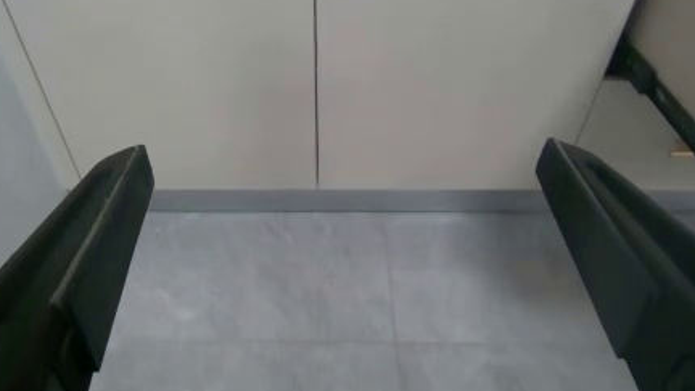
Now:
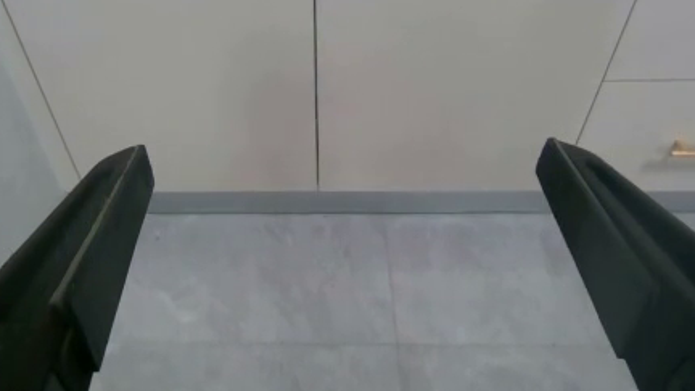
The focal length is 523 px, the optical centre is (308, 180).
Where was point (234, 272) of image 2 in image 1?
[233, 270]
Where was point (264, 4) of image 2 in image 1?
[264, 2]
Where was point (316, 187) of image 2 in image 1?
[315, 185]
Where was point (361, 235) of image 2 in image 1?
[360, 234]
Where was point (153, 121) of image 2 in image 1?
[150, 122]
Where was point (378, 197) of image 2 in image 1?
[378, 195]
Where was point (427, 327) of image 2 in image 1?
[426, 326]
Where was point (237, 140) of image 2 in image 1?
[236, 138]
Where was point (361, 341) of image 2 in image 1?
[360, 340]
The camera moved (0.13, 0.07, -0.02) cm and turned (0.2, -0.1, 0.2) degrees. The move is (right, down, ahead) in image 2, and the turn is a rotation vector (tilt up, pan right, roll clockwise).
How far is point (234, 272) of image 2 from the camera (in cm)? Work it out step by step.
Same point in image 1: (233, 270)
Lens distortion: small
Corrected for the turn = (233, 270) rotated by (-0.2, 0.1, -0.2) degrees = (234, 272)
Shift in x = 234 - 234 = 0 px, too small to triangulate
Estimated depth ~ 91.8 cm
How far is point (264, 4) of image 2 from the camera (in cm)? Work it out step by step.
Same point in image 1: (264, 2)
Lens distortion: small
Corrected for the turn = (264, 2) rotated by (-0.2, 0.1, -0.2) degrees = (264, 4)
Shift in x = 264 - 264 = 0 px, too small to triangulate
Estimated depth ~ 66.2 cm
